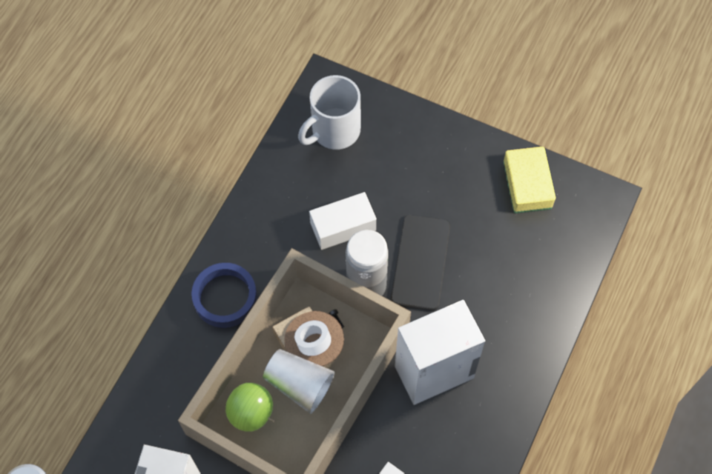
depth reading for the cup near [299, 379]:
1.57 metres
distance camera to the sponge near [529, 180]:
1.74 metres
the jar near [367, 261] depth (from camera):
1.57 metres
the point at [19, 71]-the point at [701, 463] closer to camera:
the point at [701, 463]
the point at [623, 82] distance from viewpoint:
2.83 metres
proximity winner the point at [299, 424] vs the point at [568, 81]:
the point at [299, 424]
